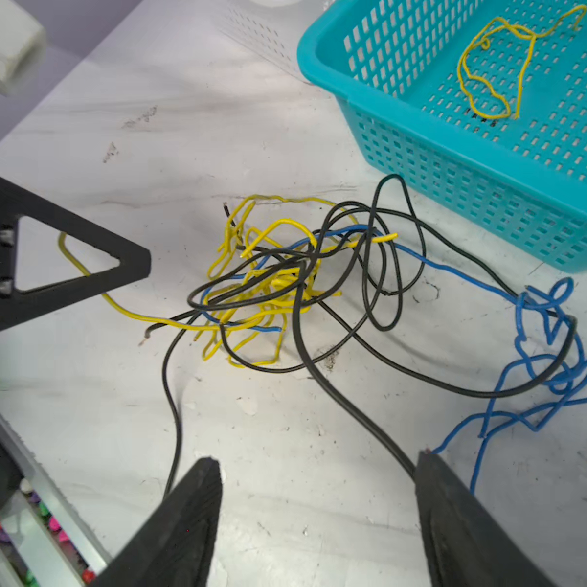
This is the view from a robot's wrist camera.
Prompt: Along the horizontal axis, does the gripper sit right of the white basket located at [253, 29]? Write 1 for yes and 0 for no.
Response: 1

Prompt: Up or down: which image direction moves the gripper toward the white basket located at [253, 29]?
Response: up

